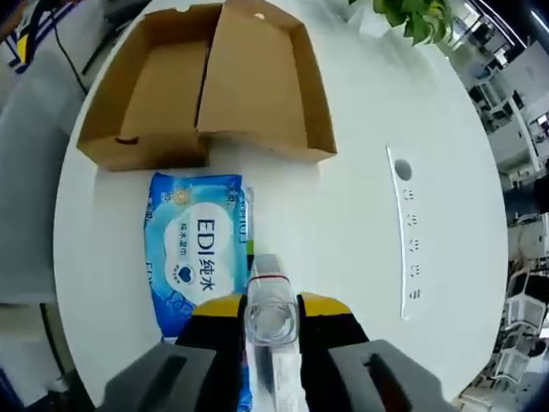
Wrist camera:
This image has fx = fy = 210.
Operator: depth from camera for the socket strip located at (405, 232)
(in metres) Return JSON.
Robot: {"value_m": 0.283}
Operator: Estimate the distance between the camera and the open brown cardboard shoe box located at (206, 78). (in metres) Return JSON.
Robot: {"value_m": 0.183}
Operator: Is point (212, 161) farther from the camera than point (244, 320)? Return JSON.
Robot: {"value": true}
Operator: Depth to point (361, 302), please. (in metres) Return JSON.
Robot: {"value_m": 0.252}
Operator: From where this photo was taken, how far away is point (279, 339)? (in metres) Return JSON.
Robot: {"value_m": 0.091}
